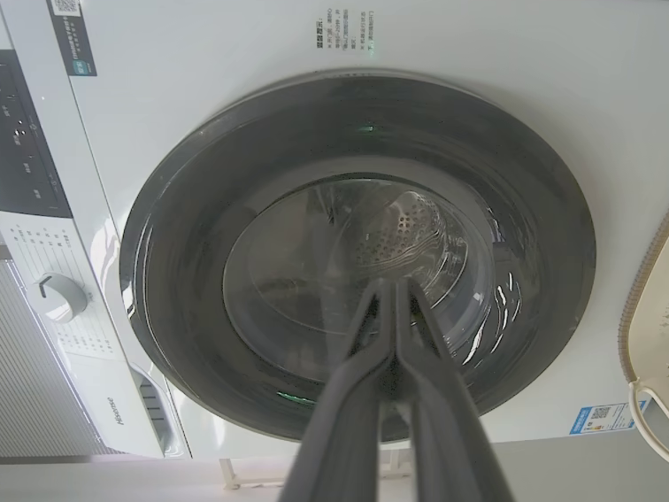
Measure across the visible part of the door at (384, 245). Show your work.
True size ≈ 43.5 cm
Endpoints: (124, 283), (591, 216)
Size in the image = √((591 - 124)² + (283 - 216)²) = 472 px
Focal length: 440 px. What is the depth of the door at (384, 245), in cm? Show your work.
Depth = focal length · true size / size in the image = 440 · 43.5 / 472 = 40.6 cm
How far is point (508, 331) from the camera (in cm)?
47.9
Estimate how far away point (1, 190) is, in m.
0.39
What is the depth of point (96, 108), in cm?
35.3
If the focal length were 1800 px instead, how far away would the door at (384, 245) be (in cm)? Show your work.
Depth = focal length · true size / size in the image = 1800 · 43.5 / 472 = 165.9 cm
